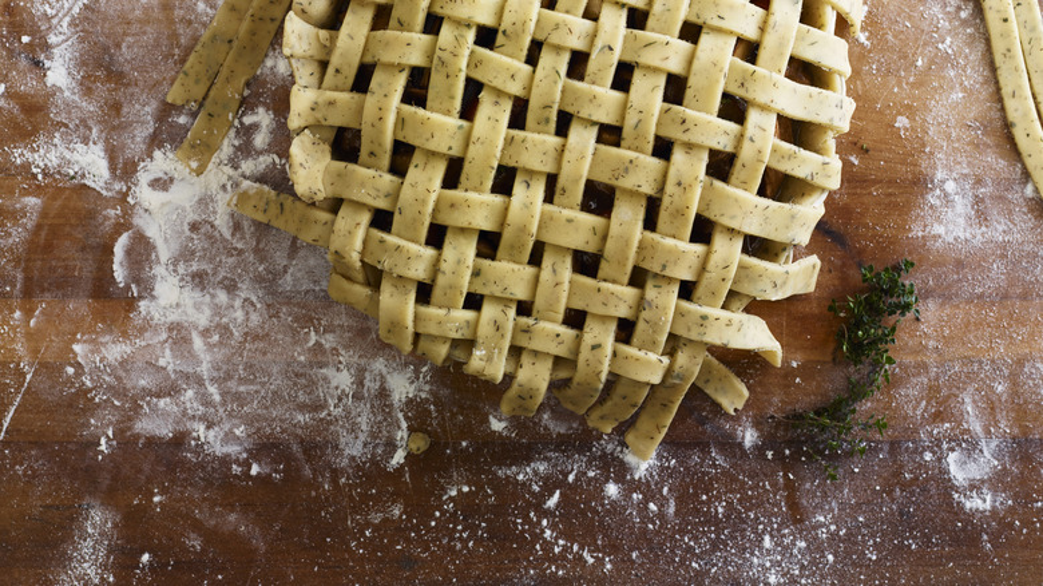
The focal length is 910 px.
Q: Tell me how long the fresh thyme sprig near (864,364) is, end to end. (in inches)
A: 3.7 inches
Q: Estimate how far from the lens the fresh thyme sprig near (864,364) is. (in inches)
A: 15.6 inches
